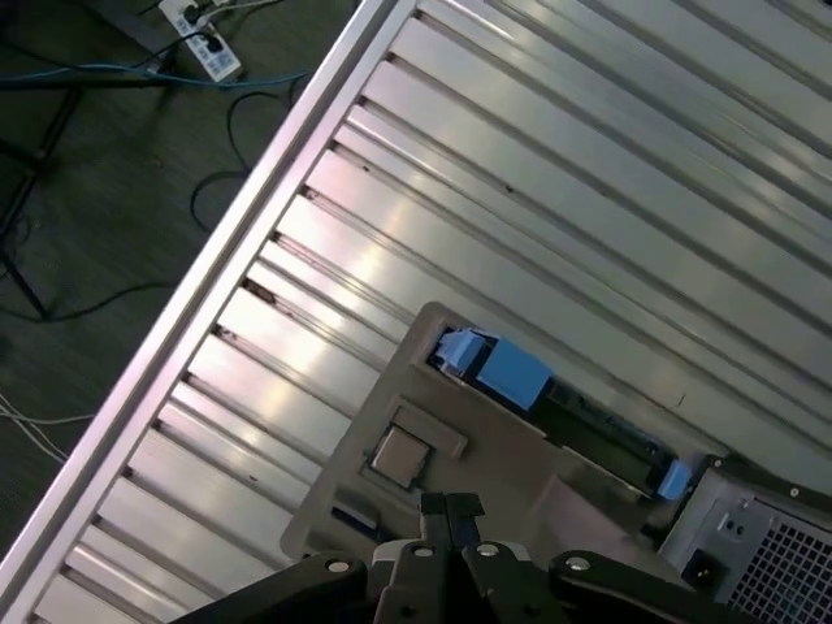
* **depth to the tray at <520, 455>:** 37 centimeters
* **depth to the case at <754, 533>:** 32 centimeters
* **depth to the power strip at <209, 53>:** 121 centimeters
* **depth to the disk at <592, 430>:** 22 centimeters
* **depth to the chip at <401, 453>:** 36 centimeters
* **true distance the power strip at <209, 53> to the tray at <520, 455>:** 124 centimeters
